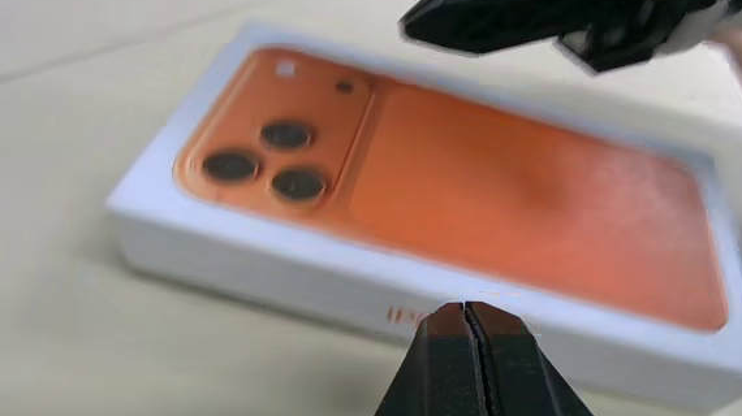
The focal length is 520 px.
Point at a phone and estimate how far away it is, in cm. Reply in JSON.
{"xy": [352, 154], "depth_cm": 15.9}
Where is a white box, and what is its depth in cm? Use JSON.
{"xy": [250, 258], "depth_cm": 13.5}
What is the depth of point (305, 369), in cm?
13.8
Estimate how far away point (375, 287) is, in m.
0.133
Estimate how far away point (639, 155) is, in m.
0.189
